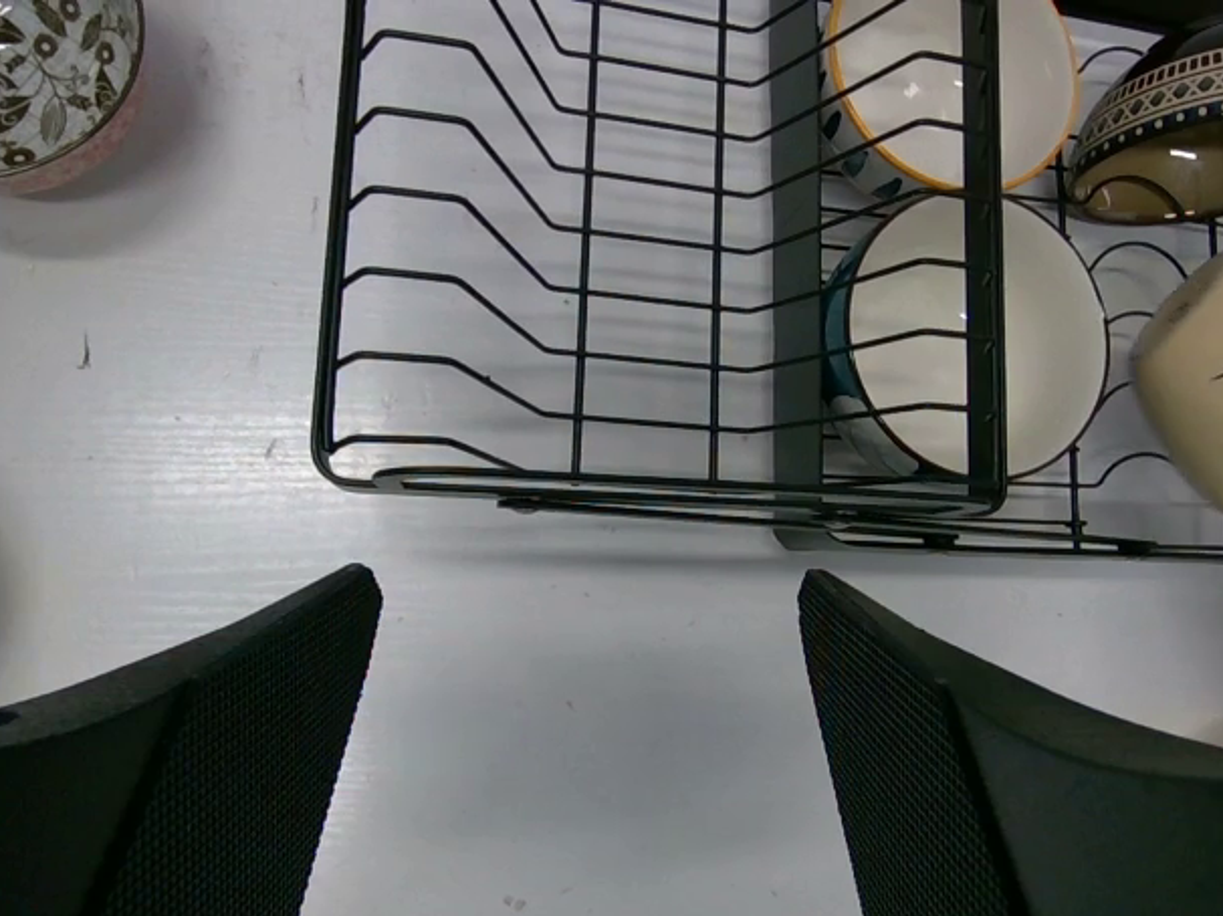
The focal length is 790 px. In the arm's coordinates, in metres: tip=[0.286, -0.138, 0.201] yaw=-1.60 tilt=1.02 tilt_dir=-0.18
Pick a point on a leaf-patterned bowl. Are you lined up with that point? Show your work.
Leaf-patterned bowl: pixel (35, 81)
Spot straight below the gripper: (501, 584)
Offset right in the image ≈ -0.190 m
Offset up in the image ≈ 0.196 m
Image right, in the arm's axes = (cos(yaw), sin(yaw)) = (cos(-1.60), sin(-1.60)) = (-0.029, -1.000)
Image up, in the arm's axes = (-sin(yaw), cos(yaw)) = (1.000, -0.029)
Move = offset right · image right + offset up · image up = -0.190 · (-0.029, -1.000) + 0.196 · (1.000, -0.029) = (0.202, 0.184) m
Goal = tip + move = (0.286, -0.138) + (0.202, 0.184) = (0.488, 0.046) m
Distance to move = √(0.202² + 0.184²) = 0.273 m
Lined up (within 0.02 m)? 0.273 ≥ 0.02, so no
